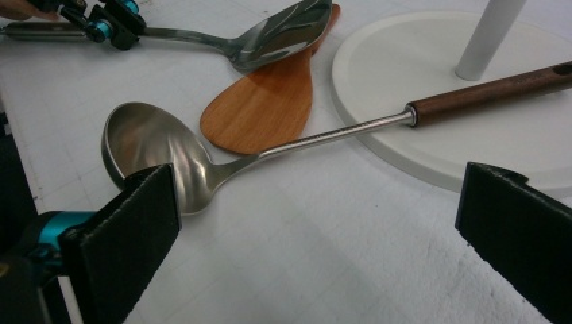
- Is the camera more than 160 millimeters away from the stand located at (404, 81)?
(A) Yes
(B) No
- (A)
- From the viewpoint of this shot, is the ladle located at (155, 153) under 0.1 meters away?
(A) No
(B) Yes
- (A)
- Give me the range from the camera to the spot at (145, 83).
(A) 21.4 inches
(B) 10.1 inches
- (B)
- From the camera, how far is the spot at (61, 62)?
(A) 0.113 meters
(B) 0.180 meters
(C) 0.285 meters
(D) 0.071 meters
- (C)
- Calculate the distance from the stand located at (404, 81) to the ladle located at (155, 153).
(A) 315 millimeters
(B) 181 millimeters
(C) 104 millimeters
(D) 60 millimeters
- (B)
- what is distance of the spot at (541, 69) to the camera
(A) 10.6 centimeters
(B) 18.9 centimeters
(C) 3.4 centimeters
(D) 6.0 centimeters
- (B)
